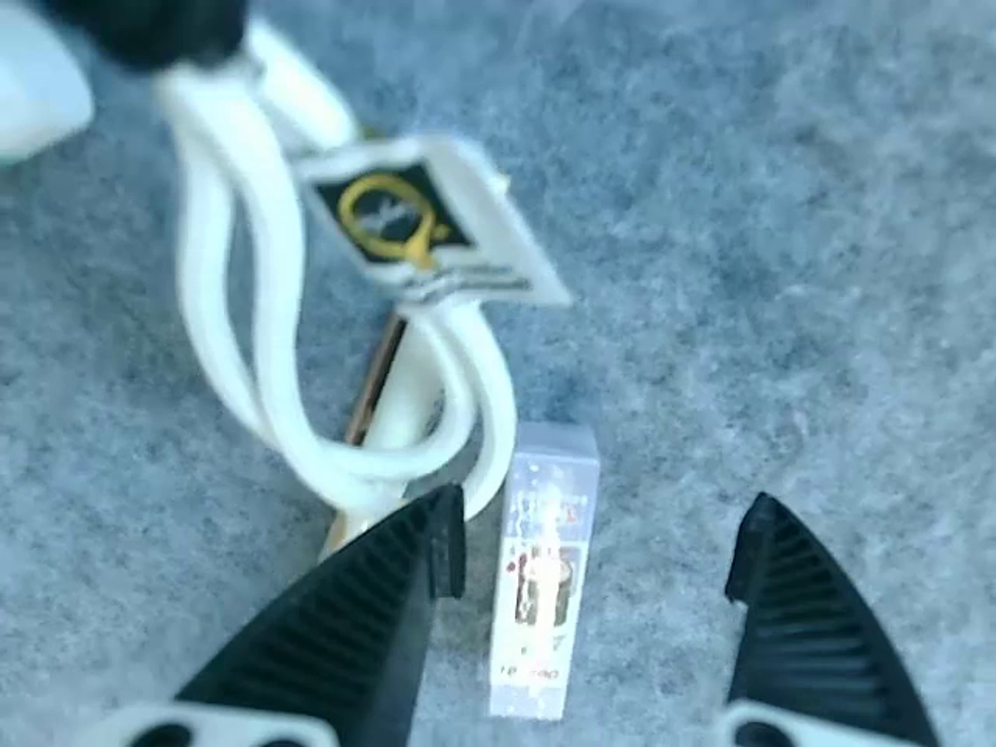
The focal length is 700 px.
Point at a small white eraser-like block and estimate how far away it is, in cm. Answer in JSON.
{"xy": [551, 486], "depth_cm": 12.6}
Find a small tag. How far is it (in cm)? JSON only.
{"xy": [427, 218], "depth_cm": 8.3}
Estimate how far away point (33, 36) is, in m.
0.103
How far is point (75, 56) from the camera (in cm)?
11.5
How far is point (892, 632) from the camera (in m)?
0.154
